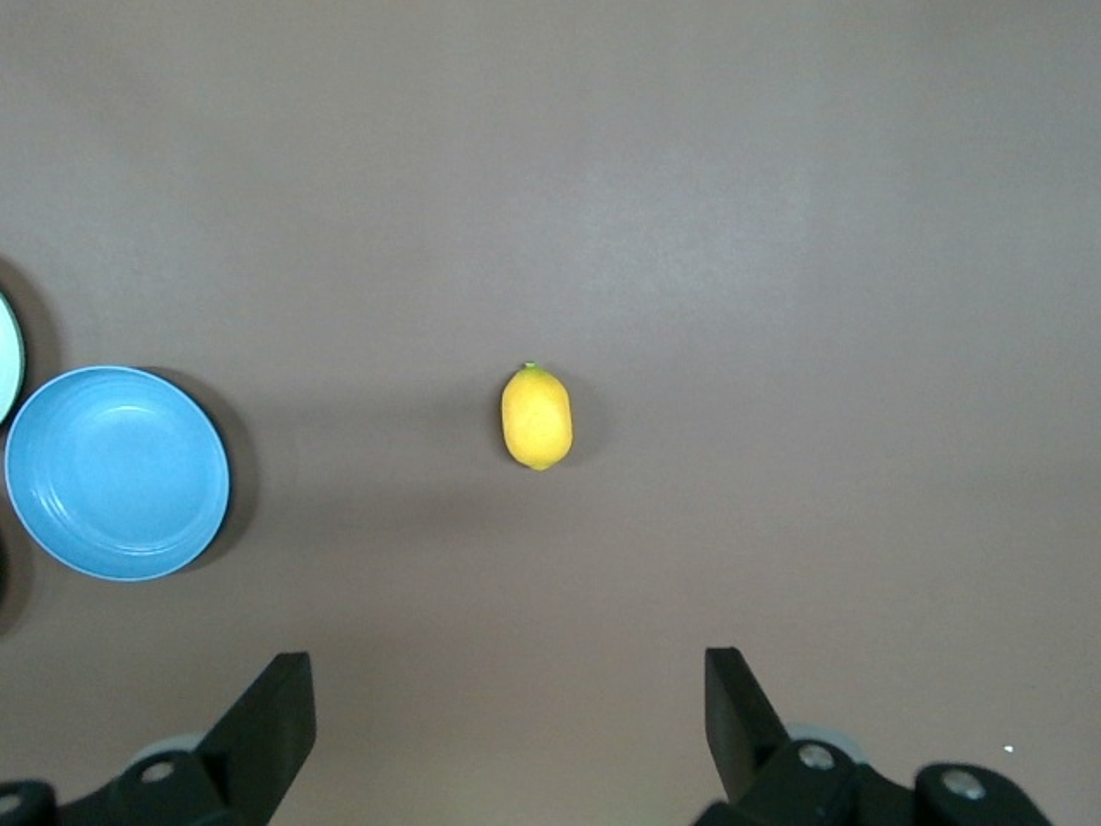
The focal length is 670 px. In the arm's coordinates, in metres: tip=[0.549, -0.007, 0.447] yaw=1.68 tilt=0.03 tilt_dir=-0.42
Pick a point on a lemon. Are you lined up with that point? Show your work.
Lemon: at (537, 420)
Spot straight below the gripper: (543, 421)
Error right in the picture: about -0.005 m
Error up in the picture: about 0.001 m
Picture right, in the arm's axes = (cos(yaw), sin(yaw)) = (cos(1.68), sin(1.68)) = (-0.109, 0.994)
Picture up, in the arm's axes = (-sin(yaw), cos(yaw)) = (-0.994, -0.109)
Move = error right * picture right + error up * picture up = -0.005 * (-0.109, 0.994) + 0.001 * (-0.994, -0.109) = (0.000, -0.005) m
New position = tip + move = (0.549, -0.007) + (0.000, -0.005) = (0.549, -0.012) m
Distance to move = sqrt(0.000^2 + (-0.005)^2) = 0.005 m
Lined up (within 0.02 m)? 0.005 < 0.02, so yes
